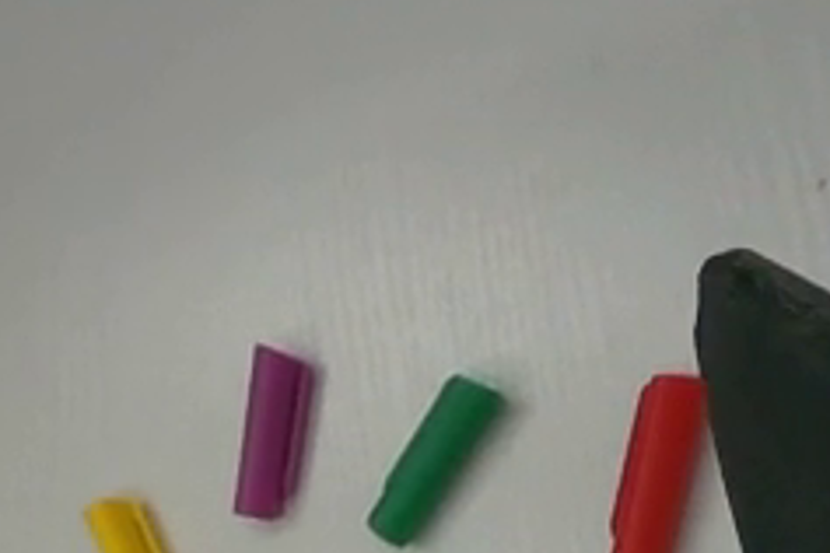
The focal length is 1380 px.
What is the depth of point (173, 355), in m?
0.366
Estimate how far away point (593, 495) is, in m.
0.287
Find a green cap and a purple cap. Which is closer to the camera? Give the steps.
Green cap: pixel (464, 414), depth ~ 30.1 cm
Purple cap: pixel (278, 379), depth ~ 33.4 cm
Depths: 30.1 < 33.4
Closer: green cap
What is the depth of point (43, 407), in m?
0.390
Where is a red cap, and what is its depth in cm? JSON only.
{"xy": [674, 400], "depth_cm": 27.4}
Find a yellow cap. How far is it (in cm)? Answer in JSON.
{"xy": [120, 523], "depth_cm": 35.1}
